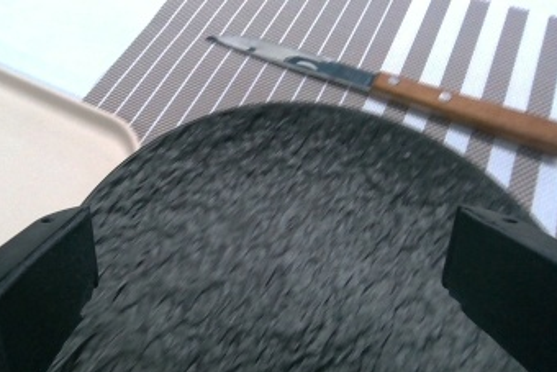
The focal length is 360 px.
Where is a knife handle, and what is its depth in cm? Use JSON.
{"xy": [521, 127], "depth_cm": 17.3}
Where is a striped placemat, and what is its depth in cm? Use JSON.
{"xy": [492, 51], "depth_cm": 21.2}
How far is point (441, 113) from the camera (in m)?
0.185
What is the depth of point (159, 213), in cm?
16.1
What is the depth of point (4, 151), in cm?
20.1
